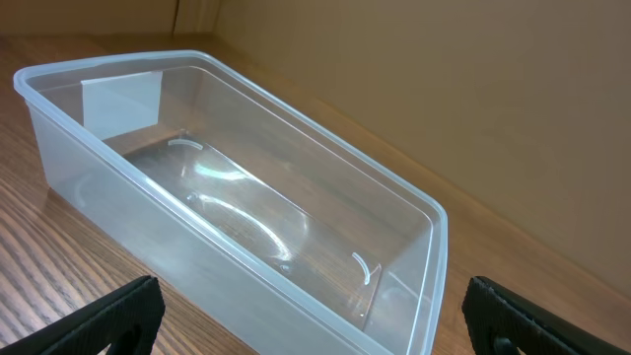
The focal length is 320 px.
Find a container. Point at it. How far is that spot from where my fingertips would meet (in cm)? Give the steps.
Where the fingertips would meet: pixel (313, 291), depth ≈ 9.5 cm
Container: pixel (288, 233), depth ≈ 34.1 cm
Forward = object depth - fingertip depth = 34.1 - 9.5 = 24.6 cm
Right of the fingertips ≈ -2.9 cm
Down from the fingertips ≈ 2.5 cm
Straight-line distance = sqrt(forward^2 + right^2 + down^2) = sqrt(24.6^2 + (-2.9)^2 + 2.5^2) = 24.9 cm
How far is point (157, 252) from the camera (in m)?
0.23
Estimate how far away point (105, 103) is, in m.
0.29
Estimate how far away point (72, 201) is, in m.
0.26
